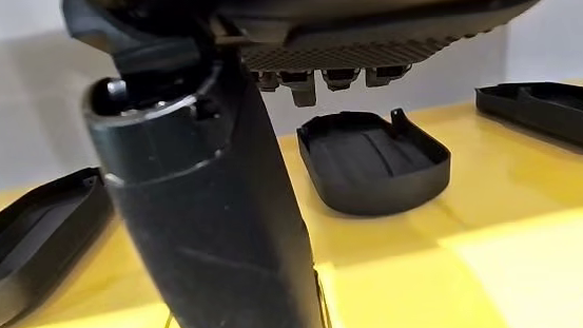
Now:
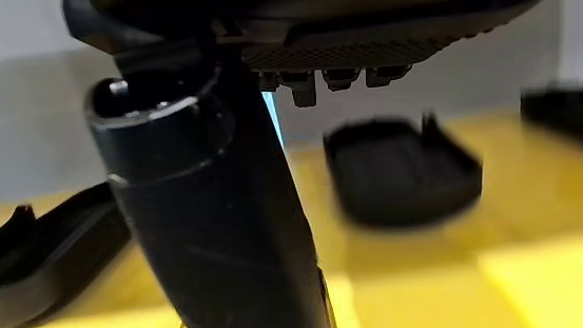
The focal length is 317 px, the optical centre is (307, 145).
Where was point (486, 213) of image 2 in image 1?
[451, 199]
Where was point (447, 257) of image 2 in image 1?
[419, 242]
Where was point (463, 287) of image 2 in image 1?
[434, 268]
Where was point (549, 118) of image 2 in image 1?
[502, 110]
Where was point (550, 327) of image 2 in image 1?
[511, 300]
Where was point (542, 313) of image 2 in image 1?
[504, 288]
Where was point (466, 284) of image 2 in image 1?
[437, 265]
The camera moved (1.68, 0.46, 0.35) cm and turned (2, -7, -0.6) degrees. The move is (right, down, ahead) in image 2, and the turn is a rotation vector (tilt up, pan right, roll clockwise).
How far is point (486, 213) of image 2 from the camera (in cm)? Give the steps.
Match in image 1: (451, 199)
Lens distortion: small
Corrected for the turn = (451, 199) rotated by (-2, 7, 0.6) degrees = (501, 216)
Shift in x = 501 − 486 = 15 px
Pixels from centre = 501 − 307 = 194 px
Depth = (focal length × move right − pixels from centre × move ahead) / shift = (317 × 1.68 − 194 × 0.35) / 15 = (532.56 − 67.9) / 15 = 464.66 / 15 = 31.0 cm
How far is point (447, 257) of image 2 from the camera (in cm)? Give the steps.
Match in image 1: (419, 242)
Lens distortion: small
Corrected for the turn = (419, 242) rotated by (-2, 7, 0.6) degrees = (465, 261)
Shift in x = 465 − 447 = 18 px
Pixels from centre = 465 − 307 = 158 px
Depth = (focal length × move right − pixels from centre × move ahead) / shift = (317 × 1.68 − 158 × 0.35) / 18 = (532.56 − 55.3) / 18 = 477.26 / 18 = 26.5 cm
